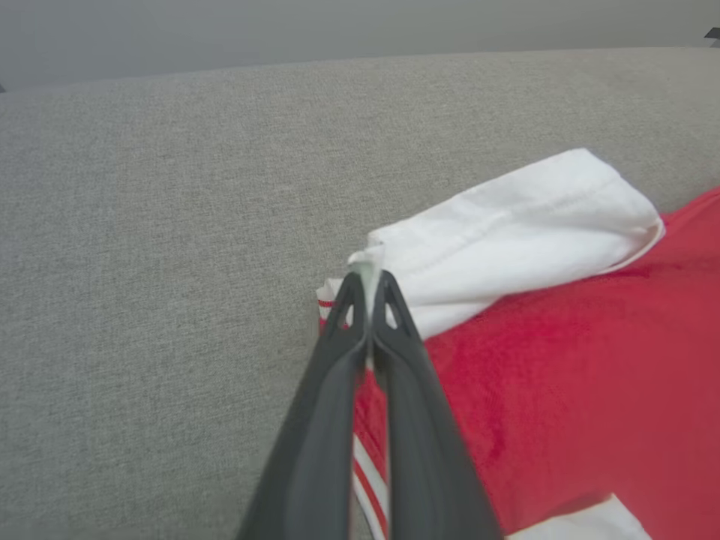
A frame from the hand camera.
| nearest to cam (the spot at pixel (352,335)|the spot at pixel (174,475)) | the spot at pixel (352,335) |
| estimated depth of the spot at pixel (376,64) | 31.5 centimeters |
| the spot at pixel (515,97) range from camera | 30.2 centimeters |
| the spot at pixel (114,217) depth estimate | 20.7 centimeters |
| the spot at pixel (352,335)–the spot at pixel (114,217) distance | 19.5 centimeters |
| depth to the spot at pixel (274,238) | 21.1 centimeters |
